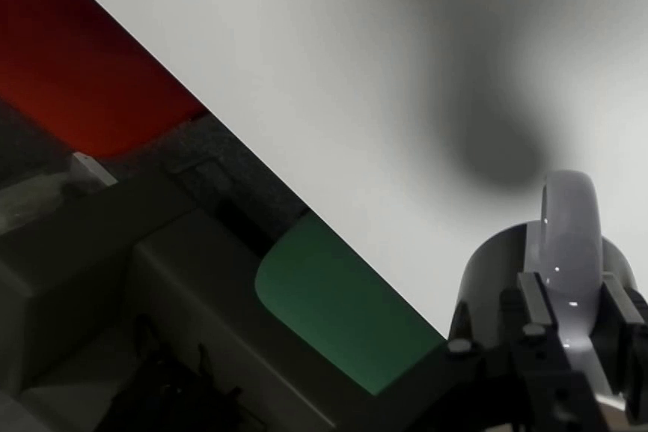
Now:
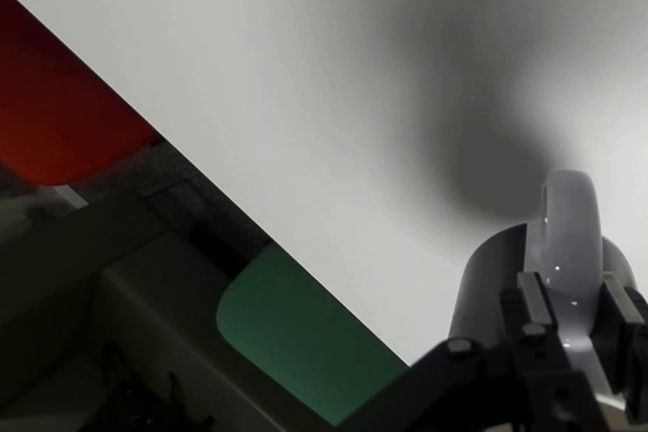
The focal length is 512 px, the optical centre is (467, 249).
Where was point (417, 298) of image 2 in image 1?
[448, 265]
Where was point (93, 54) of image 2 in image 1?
[143, 30]
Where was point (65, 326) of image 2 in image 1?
[100, 298]
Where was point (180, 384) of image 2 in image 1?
[209, 356]
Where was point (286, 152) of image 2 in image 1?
[326, 124]
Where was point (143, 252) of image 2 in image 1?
[173, 228]
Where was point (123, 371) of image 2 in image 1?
[154, 343]
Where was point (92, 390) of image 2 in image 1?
[124, 360]
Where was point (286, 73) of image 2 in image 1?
[328, 47]
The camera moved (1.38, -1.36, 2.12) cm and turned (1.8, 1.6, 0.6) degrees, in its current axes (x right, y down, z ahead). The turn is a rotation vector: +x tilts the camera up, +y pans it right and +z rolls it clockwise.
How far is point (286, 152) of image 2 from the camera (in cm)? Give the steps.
Same point in image 1: (326, 124)
Lens distortion: small
With the camera's turn undone = (326, 124) rotated by (-1.8, -1.6, -0.6) degrees = (310, 142)
Parallax in x = 310 - 286 = 24 px
Pixels from centre = 310 - 467 = -157 px
Depth = (focal length * move right - pixels from centre * move ahead) / parallax = (512 * 1.38 - (-157) * 2.12) / 24 = (706.56 - (-332.84)) / 24 = 1039.4 / 24 = 43.3 cm
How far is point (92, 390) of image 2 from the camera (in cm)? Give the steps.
Same point in image 1: (124, 360)
Lens distortion: small
With the camera's turn undone = (124, 360) rotated by (-1.8, -1.6, -0.6) degrees = (101, 383)
Parallax in x = 101 - 92 = 9 px, too small to triangulate
Estimated depth: about 158.2 cm
